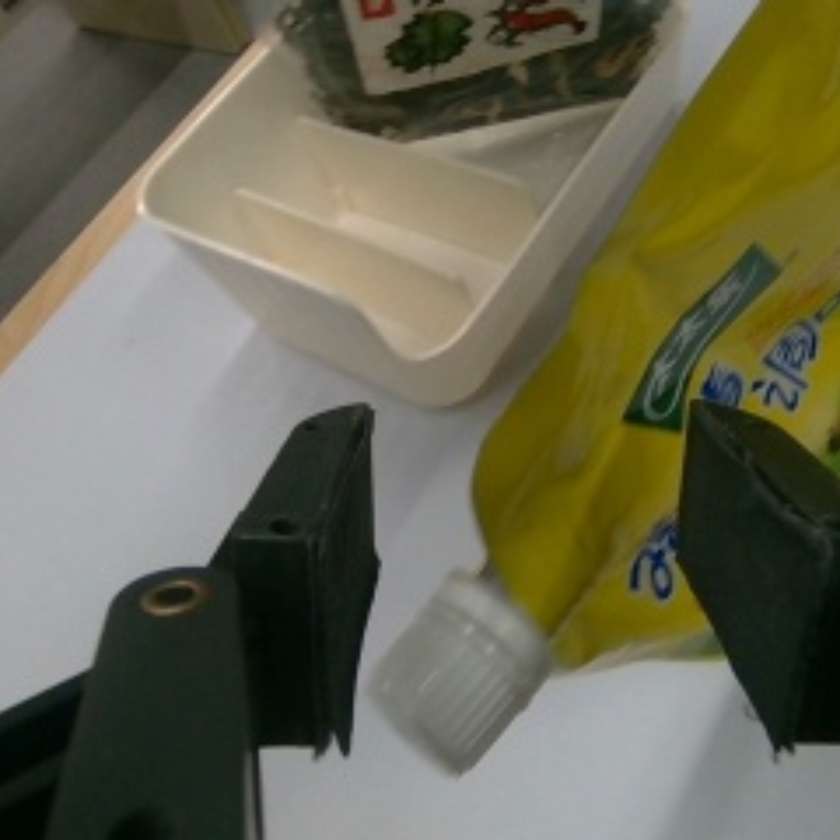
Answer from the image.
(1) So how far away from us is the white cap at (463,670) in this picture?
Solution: Around 10.2 centimetres.
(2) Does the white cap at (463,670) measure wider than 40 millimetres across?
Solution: No.
